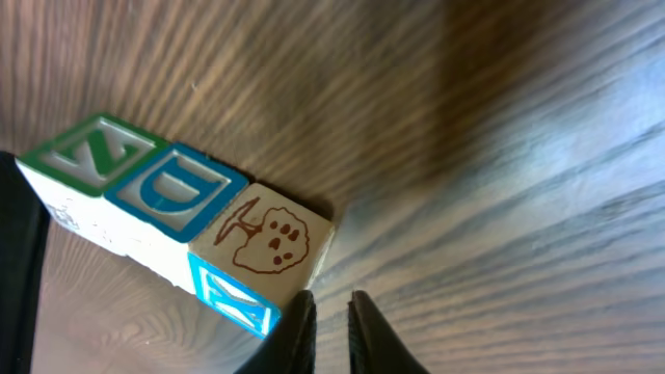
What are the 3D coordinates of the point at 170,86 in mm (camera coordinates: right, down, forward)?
(-46, -29, 97)

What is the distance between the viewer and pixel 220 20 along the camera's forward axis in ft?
0.251

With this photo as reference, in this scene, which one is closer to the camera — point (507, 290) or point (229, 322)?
point (507, 290)

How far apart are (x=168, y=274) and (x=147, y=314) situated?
216mm

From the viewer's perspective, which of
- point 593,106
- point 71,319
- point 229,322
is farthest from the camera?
point 71,319

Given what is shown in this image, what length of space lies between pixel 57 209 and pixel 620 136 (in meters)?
0.149

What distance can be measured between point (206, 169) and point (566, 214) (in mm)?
98

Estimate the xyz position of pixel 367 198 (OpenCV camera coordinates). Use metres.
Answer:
(0.011, 0.004, 0.096)

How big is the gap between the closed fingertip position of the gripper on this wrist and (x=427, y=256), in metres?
0.034

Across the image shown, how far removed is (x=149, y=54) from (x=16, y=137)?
11.7cm

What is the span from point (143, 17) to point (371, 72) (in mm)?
60

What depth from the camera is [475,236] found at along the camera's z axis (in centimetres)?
9.0

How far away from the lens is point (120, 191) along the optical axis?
0.315 feet

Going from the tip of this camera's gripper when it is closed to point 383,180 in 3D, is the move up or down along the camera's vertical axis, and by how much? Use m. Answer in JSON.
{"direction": "up", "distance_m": 0.036}

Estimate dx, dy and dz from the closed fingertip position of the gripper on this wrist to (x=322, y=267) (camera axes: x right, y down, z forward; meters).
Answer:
(-0.002, -0.004, 0.033)

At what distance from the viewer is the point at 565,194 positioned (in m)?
0.072

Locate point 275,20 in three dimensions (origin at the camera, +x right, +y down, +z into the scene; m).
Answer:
(-0.011, -0.035, 0.072)

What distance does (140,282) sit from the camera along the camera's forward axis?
228 millimetres

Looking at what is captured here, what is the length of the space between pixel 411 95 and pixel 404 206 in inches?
1.28

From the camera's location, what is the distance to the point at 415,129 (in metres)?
0.076

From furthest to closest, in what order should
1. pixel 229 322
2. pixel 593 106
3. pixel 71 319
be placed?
pixel 71 319 → pixel 229 322 → pixel 593 106

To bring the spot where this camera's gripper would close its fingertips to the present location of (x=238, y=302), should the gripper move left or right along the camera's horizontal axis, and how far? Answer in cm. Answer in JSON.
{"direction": "left", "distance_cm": 2.6}

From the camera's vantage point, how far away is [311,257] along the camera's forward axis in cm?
9.7

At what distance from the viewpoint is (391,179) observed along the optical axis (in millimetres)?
88

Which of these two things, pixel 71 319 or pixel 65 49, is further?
pixel 71 319

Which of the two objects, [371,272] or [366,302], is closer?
[366,302]

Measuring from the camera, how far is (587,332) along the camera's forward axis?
97mm
